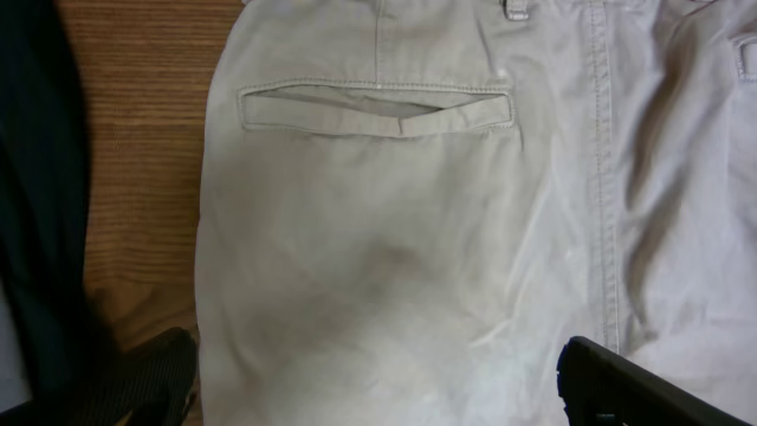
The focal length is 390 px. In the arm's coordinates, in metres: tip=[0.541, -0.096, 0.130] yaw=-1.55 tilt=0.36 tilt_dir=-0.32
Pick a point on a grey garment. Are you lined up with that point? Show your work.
Grey garment: pixel (445, 230)
Spot straight below the gripper: (350, 244)
Offset right in the image ≈ 0.058 m
Offset up in the image ≈ 0.008 m
Image right, in the arm's axes = (cos(yaw), sin(yaw)) = (cos(-1.55), sin(-1.55)) = (0.021, -1.000)
Image up, in the arm's axes = (-sin(yaw), cos(yaw)) = (1.000, 0.021)
Move = offset right × image right + offset up × image up = 0.058 × (0.021, -1.000) + 0.008 × (1.000, 0.021) = (0.009, -0.058) m
Target = tip + move = (0.541, -0.096) + (0.009, -0.058) = (0.550, -0.154) m
Length of the move = √(0.009² + (-0.058)²) = 0.059 m
Lined up (within 0.02 m)? 0.059 ≥ 0.02, so no
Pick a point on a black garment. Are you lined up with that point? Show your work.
Black garment: pixel (64, 339)
Spot straight below the gripper: (350, 244)
Offset right in the image ≈ -0.148 m
Offset up in the image ≈ -0.044 m
Image right, in the arm's axes = (cos(yaw), sin(yaw)) = (cos(-1.55), sin(-1.55)) = (0.021, -1.000)
Image up, in the arm's axes = (-sin(yaw), cos(yaw)) = (1.000, 0.021)
Move = offset right × image right + offset up × image up = -0.148 × (0.021, -1.000) + (-0.044) × (1.000, 0.021) = (-0.047, 0.147) m
Target = tip + move = (0.541, -0.096) + (-0.047, 0.147) = (0.494, 0.051) m
Length of the move = √((-0.047)² + 0.147²) = 0.154 m
Lined up (within 0.02 m)? 0.154 ≥ 0.02, so no
